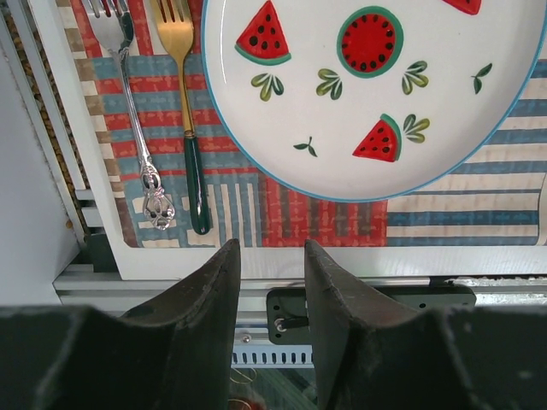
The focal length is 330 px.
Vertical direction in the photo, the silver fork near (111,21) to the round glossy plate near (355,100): down.
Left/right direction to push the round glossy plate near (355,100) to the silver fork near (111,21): left.
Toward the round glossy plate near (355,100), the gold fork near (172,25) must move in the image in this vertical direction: down.
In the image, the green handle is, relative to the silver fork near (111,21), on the right.
